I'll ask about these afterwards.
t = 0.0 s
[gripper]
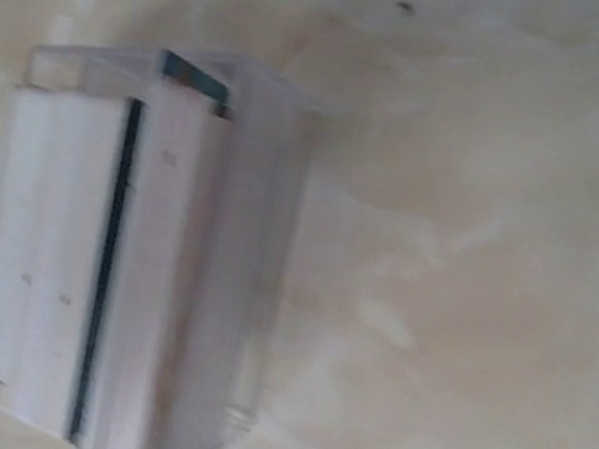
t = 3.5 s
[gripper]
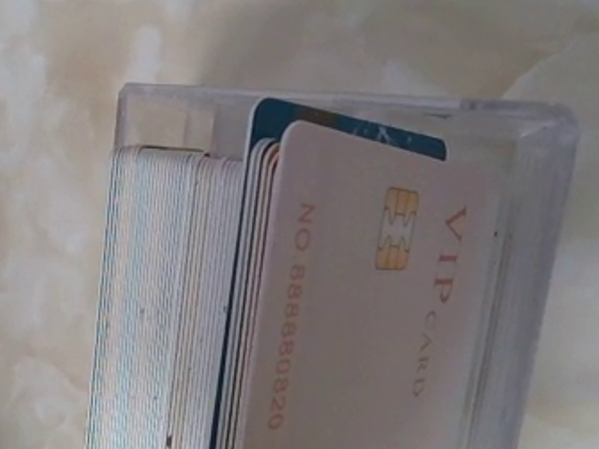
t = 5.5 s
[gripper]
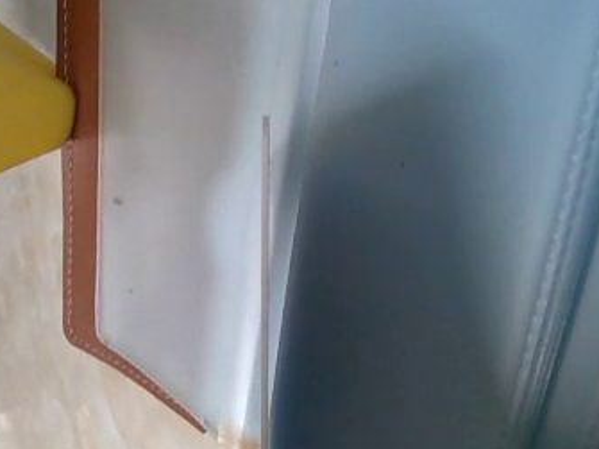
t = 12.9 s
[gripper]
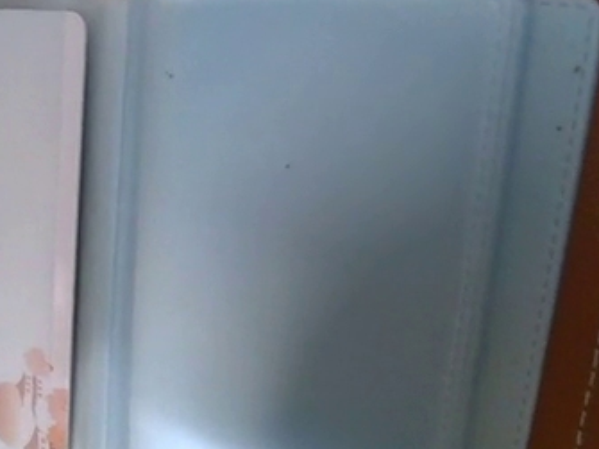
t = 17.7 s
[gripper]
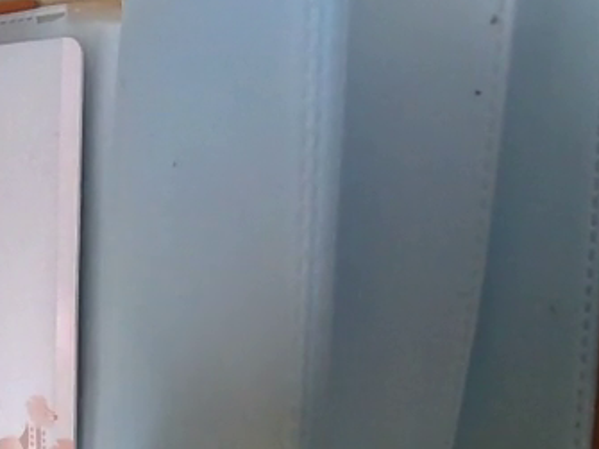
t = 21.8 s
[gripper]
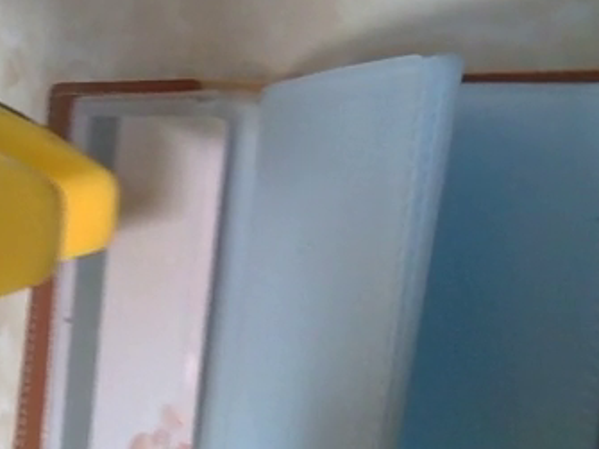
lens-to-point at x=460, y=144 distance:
0.11 metres.
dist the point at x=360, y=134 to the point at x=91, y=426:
0.11 metres.
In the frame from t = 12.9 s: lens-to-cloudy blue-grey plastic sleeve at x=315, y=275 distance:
0.11 metres.
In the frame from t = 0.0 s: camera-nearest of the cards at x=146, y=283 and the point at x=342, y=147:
The cards at x=146, y=283.
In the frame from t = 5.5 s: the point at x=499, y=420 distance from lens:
0.09 metres.
